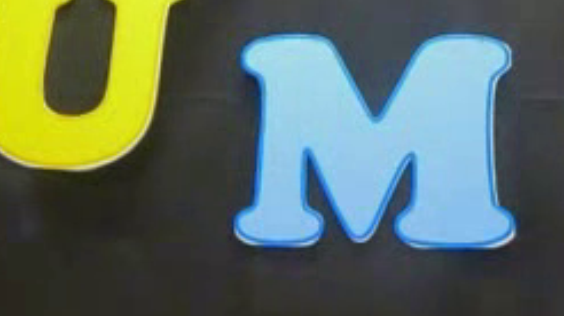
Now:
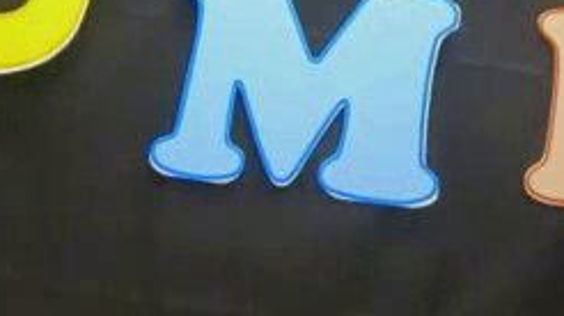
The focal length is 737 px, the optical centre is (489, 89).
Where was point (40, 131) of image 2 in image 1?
[133, 218]
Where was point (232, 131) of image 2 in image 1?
[308, 196]
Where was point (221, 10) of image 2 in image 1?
[280, 84]
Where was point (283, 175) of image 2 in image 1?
[361, 231]
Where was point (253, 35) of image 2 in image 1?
[314, 103]
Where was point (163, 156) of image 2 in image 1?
[247, 227]
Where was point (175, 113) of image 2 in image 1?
[253, 186]
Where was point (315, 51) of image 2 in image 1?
[375, 110]
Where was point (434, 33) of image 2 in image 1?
[489, 75]
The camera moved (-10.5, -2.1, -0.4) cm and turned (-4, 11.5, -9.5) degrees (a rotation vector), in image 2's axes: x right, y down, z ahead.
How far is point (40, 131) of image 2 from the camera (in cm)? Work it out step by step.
Same point in image 1: (133, 218)
Lens distortion: too large to triangulate
Estimated depth: about 76.5 cm
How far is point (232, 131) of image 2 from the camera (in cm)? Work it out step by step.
Same point in image 1: (308, 196)
Lens distortion: too large to triangulate
Estimated depth: about 86.3 cm
